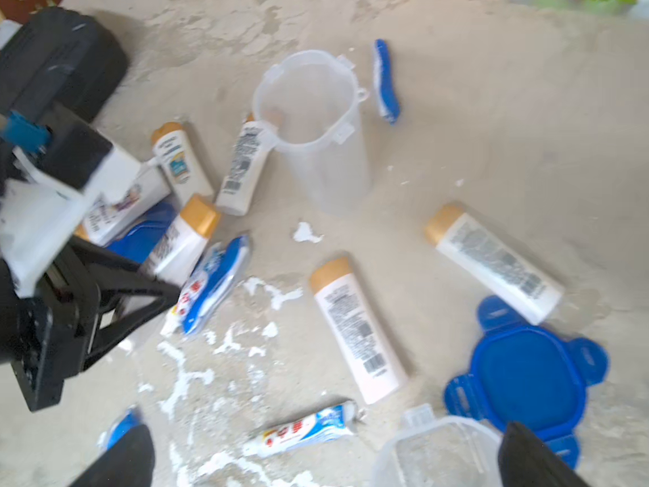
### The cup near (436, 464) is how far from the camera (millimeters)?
317

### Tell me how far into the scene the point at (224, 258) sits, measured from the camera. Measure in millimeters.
399

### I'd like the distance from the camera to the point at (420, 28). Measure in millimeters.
453

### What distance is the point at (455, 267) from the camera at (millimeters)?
361

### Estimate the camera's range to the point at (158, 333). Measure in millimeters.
404

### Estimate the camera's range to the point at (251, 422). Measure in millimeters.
357

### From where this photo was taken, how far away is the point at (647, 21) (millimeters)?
396

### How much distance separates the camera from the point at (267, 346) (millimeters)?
375

